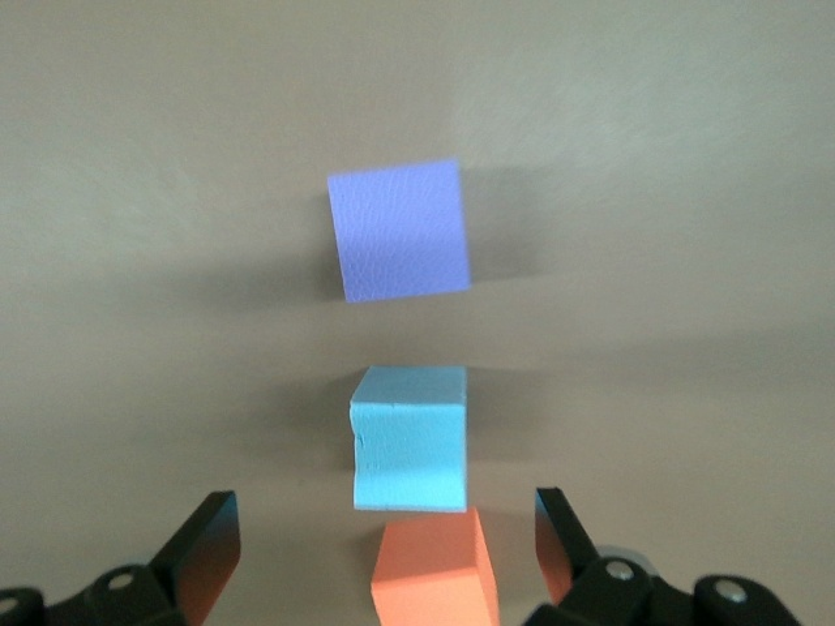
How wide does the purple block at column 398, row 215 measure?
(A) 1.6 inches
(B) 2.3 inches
B
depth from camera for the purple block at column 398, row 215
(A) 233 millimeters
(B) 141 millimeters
A
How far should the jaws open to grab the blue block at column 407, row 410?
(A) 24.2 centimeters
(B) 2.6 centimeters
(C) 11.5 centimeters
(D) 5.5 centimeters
D
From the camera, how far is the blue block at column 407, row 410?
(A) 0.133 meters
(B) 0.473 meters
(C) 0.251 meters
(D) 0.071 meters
C
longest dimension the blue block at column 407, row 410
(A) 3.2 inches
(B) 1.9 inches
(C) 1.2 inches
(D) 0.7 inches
A
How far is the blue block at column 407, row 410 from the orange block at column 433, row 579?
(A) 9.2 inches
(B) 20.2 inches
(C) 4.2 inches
C
